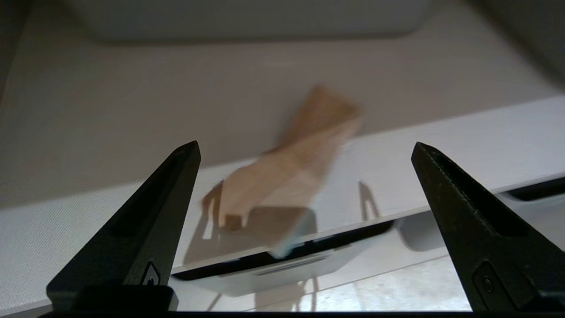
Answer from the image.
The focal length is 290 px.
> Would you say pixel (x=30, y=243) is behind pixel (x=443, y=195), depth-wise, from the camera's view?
yep
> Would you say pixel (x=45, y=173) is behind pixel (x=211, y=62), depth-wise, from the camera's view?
nope
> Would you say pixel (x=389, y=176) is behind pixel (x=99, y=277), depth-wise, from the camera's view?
yep
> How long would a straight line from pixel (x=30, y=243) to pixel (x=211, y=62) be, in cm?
roughly 21.0 cm
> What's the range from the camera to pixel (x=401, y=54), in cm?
roughly 30.9 cm
